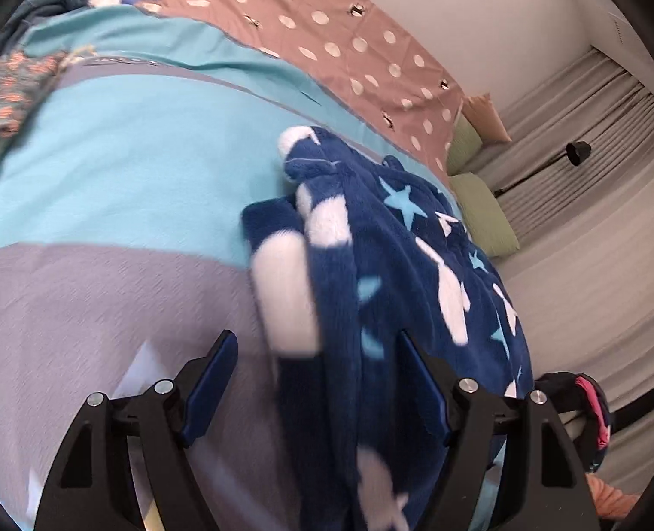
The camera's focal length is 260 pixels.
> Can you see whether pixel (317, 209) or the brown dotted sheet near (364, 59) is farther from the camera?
brown dotted sheet near (364, 59)
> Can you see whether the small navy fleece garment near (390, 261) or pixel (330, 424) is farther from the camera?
small navy fleece garment near (390, 261)
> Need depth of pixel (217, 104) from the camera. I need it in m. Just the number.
0.202
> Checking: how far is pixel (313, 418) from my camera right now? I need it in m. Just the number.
0.094
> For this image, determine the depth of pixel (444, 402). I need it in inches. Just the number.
2.7
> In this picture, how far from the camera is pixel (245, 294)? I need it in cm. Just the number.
12.0
